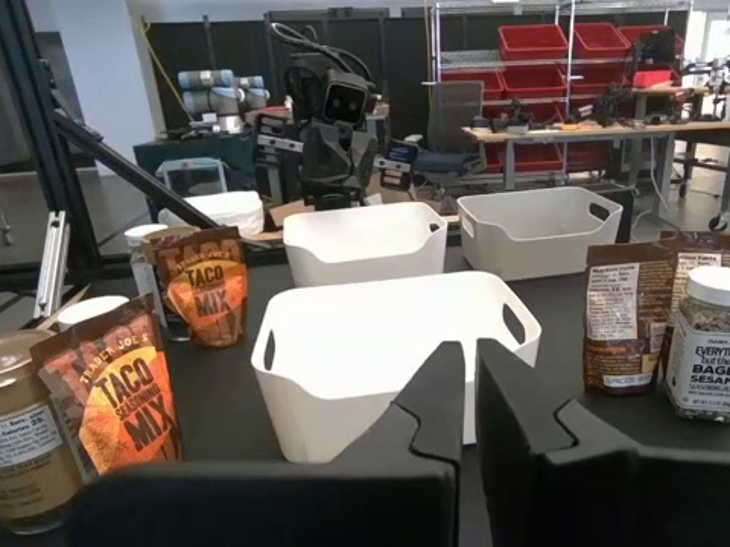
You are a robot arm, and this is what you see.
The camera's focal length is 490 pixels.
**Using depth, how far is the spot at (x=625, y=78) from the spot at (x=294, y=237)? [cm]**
Approx. 373.9 centimetres.

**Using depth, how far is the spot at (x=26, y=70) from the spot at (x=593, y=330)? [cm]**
Approx. 71.6 centimetres.

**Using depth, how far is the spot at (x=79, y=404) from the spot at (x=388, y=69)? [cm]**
Approx. 384.1 centimetres.

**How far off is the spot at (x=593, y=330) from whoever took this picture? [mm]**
Approx. 369 millimetres.

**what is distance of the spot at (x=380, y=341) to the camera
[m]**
Approx. 0.438 metres.

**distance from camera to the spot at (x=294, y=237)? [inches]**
Approx. 26.6 inches.

